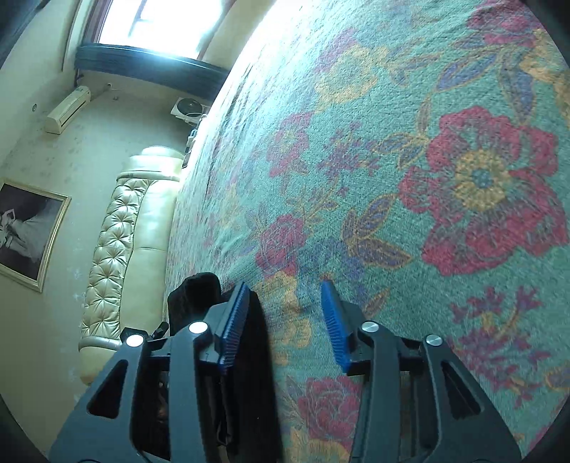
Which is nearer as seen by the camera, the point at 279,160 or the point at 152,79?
the point at 279,160

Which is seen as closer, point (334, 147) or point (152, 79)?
point (334, 147)

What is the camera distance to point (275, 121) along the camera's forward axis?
22.0 centimetres

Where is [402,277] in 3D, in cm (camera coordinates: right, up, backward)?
(4.7, -1.9, -7.9)

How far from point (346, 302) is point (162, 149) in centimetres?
211.9

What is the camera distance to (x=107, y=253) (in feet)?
3.624

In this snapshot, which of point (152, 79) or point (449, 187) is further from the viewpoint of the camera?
point (152, 79)

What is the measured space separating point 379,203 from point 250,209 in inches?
6.01

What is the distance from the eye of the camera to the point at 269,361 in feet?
0.480

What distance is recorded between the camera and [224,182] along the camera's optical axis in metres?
0.348

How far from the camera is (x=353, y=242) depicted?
0.346ft

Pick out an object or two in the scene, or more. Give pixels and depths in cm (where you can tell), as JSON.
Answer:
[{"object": "black pants", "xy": [200, 292]}, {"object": "cream tufted headboard", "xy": [118, 249], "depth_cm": 114.2}, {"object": "air conditioner", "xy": [68, 109]}]

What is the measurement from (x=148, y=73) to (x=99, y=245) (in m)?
2.332

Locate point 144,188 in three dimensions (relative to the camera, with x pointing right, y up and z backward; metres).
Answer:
(-1.089, 0.321, -1.425)

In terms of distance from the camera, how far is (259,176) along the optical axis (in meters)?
0.222

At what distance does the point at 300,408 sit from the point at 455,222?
5.33 inches

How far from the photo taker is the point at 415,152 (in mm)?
79

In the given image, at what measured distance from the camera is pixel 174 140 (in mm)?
2148
